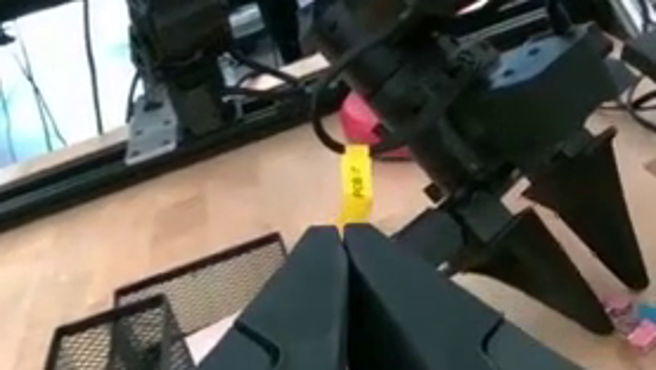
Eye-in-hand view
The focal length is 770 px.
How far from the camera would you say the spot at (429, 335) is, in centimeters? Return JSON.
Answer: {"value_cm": 7.4}
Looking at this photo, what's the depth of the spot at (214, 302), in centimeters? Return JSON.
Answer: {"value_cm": 44.4}
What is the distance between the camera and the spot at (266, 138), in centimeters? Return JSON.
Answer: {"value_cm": 69.5}
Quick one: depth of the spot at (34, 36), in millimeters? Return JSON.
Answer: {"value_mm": 1385}
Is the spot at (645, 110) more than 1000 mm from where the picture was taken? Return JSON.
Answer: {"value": false}
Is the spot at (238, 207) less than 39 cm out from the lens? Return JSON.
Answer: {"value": false}
